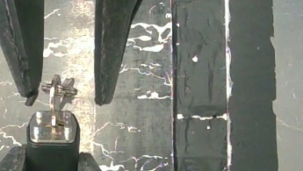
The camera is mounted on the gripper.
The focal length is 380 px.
Give the depth of point [103, 141] relative to the camera. I need it in mm. Reply in plain English.
The depth of point [103, 141] is 507 mm.

Give me the depth of the small key @ [57, 94]. I need it in mm. Reply in plain English.
The range from the camera to the small key @ [57, 94] is 126 mm.

the depth at point [158, 73] (mm)? Reply in plain English.
Along the camera's viewing axis, point [158, 73] is 524 mm out.

Work out how far point [135, 133] is from the camera's viewpoint. I need it in mm. Reply in plain English.
Point [135, 133] sits 509 mm from the camera.

Between the small key @ [57, 94] and point [103, 141], what's the distance (mm)? Reply in plain English.
In the real scene, the small key @ [57, 94] and point [103, 141] are separated by 389 mm, point to point.

Is point [23, 48] nearer than 56 mm to the camera or not? Answer yes or no.
no

Depth of point [107, 139] from the viewer (mm)? Reply in plain English.
The camera depth at point [107, 139] is 507 mm.

